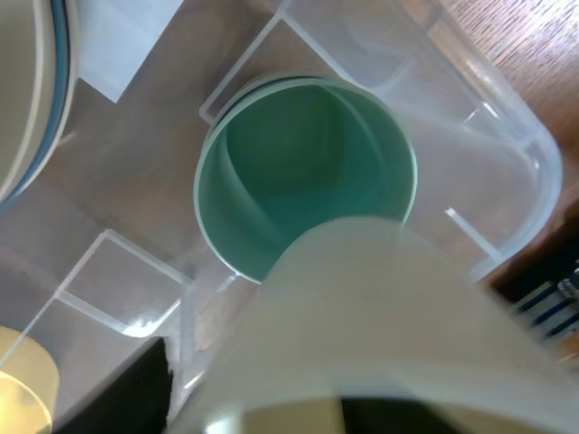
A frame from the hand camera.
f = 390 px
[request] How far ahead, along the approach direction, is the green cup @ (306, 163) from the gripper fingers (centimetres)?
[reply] approx. 16.1 centimetres
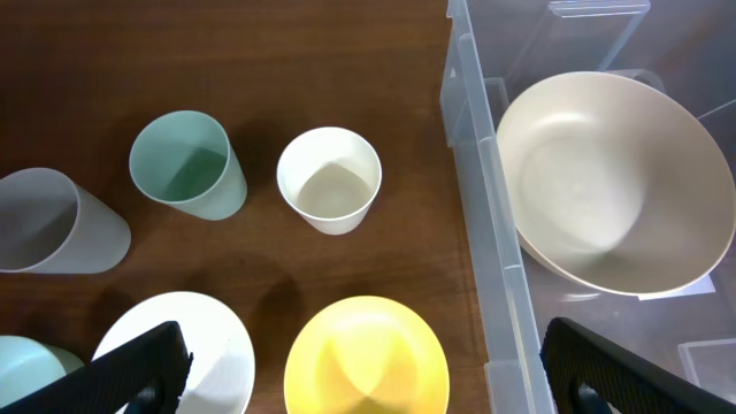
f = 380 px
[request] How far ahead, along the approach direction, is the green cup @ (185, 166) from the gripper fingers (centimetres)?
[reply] approx. 25.1 centimetres
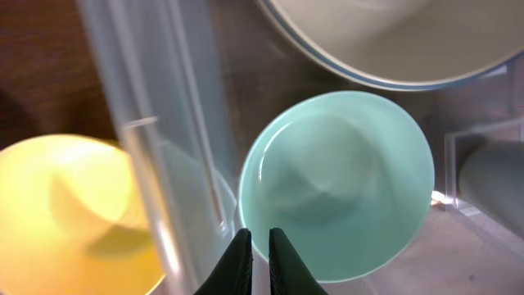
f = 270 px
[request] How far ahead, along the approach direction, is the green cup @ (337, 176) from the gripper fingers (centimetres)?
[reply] approx. 11.2 centimetres
